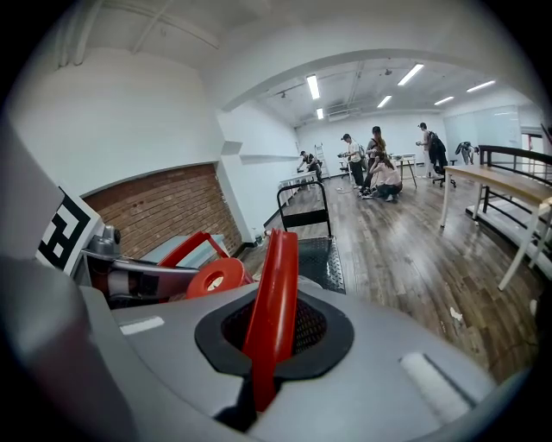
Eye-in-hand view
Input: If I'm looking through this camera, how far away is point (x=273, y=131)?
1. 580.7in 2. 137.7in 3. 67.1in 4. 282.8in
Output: 2.
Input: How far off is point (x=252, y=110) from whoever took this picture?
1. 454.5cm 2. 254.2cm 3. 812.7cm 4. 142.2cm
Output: 2.
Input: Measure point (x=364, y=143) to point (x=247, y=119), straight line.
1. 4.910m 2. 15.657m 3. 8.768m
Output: 1.
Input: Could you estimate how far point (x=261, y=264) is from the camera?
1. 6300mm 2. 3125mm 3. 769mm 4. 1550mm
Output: 4.
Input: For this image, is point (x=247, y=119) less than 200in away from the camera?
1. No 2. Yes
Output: 2.
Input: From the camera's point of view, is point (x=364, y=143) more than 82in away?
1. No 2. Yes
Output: 2.
